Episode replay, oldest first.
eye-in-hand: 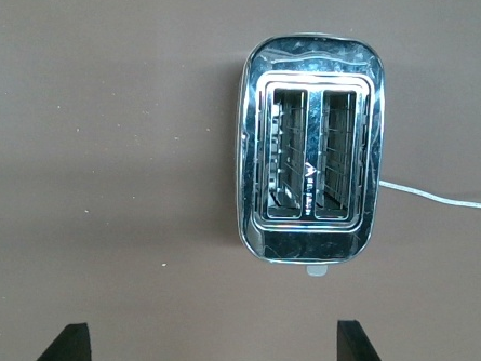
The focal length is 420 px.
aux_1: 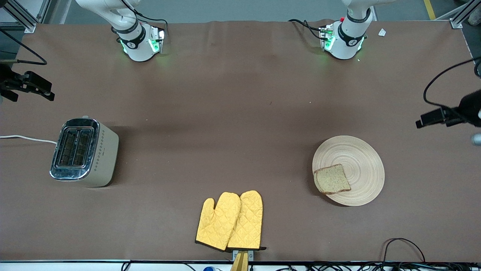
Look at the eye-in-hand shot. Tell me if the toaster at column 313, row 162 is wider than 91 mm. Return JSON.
{"answer": true}

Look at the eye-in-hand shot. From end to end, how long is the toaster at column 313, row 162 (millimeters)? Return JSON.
{"answer_mm": 243}

